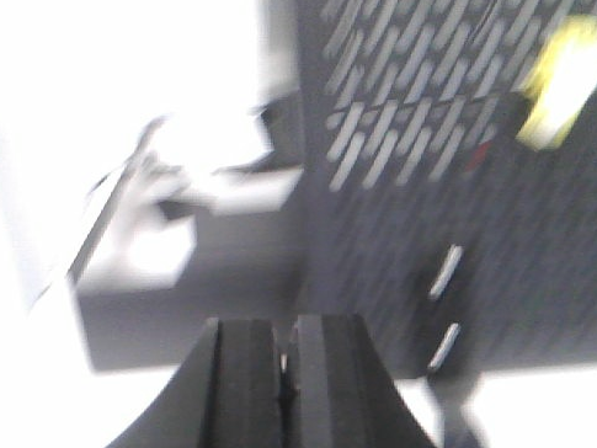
Q1. From where this photo was taken, how far away is the yellow switch at [566, 78]?
a: 55.3 cm
b: 28.0 cm
c: 14.1 cm
A1. b

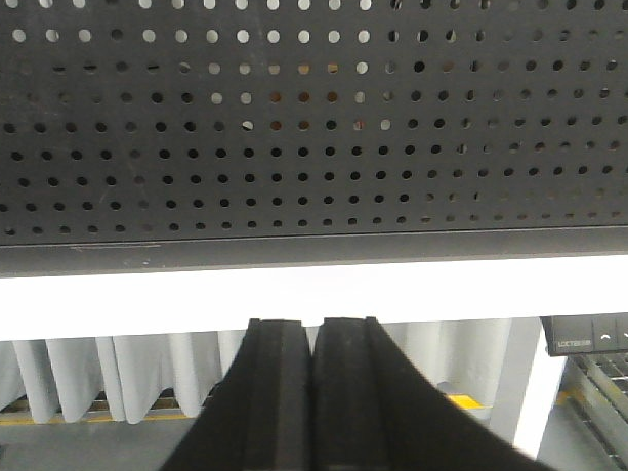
Q2. From where this photo was taken, how far away is the spot at [319, 202]?
a: 6.8 cm
b: 14.7 cm
c: 3.2 cm
d: 31.6 cm
A2. d

